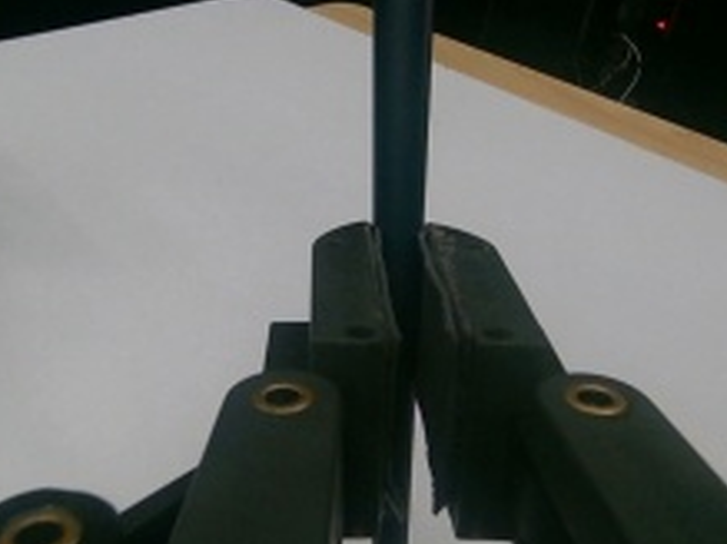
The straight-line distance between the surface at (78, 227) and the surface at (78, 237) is 0.8cm.
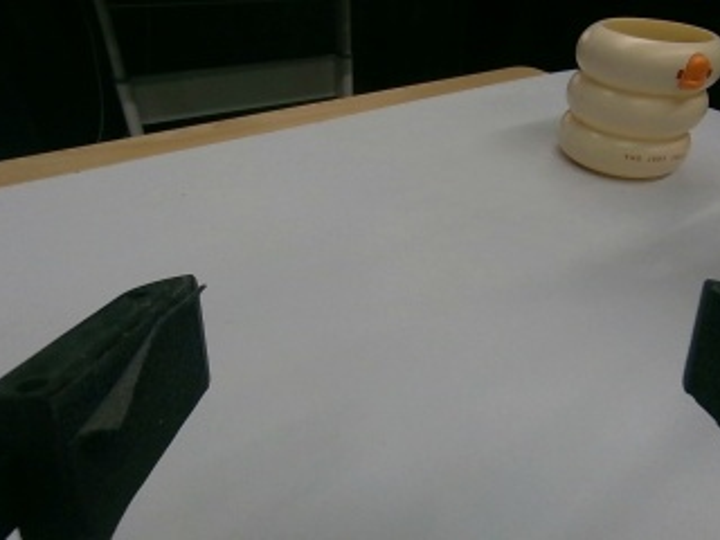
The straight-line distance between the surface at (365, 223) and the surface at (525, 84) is 36.8cm.
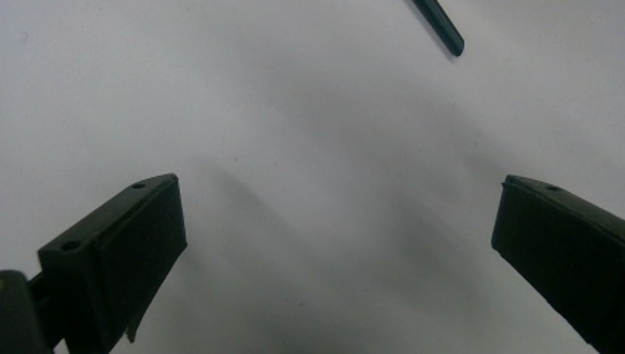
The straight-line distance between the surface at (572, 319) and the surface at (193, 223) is 10.7cm.
